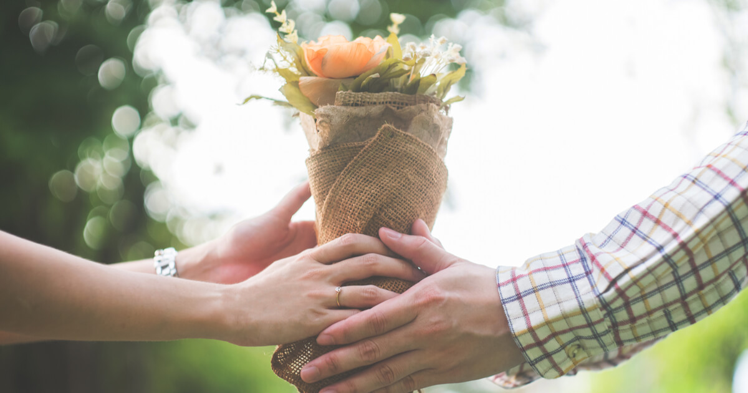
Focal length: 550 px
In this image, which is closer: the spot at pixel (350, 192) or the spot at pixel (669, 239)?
The spot at pixel (669, 239).

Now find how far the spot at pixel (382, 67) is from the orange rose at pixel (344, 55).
3.7 cm.

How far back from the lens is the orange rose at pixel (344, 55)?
50.4 cm.

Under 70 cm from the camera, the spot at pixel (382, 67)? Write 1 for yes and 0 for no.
1

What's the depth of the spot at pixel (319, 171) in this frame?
54.2 cm.

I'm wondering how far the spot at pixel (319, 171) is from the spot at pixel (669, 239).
31.8 cm.

